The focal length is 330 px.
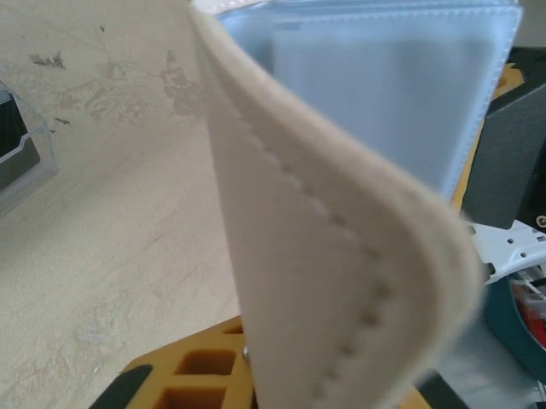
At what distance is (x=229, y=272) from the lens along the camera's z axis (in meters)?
0.342

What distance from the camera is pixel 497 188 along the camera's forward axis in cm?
12.5

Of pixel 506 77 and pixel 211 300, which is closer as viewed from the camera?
pixel 506 77

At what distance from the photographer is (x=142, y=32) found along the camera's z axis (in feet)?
1.451

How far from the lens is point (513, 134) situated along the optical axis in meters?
0.114

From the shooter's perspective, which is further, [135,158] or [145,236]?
[135,158]

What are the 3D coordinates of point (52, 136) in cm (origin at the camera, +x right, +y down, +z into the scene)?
(-19.3, -5.8, 29.3)

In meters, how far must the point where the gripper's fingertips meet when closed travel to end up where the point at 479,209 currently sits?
0.092

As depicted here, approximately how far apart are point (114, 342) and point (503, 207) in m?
0.259

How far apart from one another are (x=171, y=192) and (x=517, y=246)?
383 millimetres

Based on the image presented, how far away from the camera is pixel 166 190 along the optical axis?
34.3 centimetres

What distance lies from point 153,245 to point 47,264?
84 mm

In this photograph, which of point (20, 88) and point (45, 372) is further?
point (20, 88)

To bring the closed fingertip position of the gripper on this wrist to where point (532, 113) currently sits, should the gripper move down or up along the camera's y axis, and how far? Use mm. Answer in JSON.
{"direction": "up", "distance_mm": 64}

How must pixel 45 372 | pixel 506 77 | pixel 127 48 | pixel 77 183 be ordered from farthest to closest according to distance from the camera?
pixel 127 48, pixel 77 183, pixel 45 372, pixel 506 77

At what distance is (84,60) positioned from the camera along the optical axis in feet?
1.171

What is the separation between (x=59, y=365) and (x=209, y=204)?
0.655ft

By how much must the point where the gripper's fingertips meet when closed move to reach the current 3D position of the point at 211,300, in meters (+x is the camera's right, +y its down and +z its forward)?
(-0.056, 0.058, 0.219)

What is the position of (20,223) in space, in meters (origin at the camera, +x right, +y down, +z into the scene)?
(-0.185, 0.016, 0.244)

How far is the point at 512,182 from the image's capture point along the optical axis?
0.412ft

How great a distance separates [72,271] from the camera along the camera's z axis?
0.251 metres

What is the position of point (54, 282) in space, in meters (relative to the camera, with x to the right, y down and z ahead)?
(-0.157, 0.058, 0.239)

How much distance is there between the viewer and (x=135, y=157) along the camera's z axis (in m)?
0.338

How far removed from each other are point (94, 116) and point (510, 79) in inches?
13.42

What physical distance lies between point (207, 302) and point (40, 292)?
5.23 inches

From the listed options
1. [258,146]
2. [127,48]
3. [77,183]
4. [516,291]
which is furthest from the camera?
[516,291]

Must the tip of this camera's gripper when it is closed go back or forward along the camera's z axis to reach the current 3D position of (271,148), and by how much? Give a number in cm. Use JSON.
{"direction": "back", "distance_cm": 5.0}
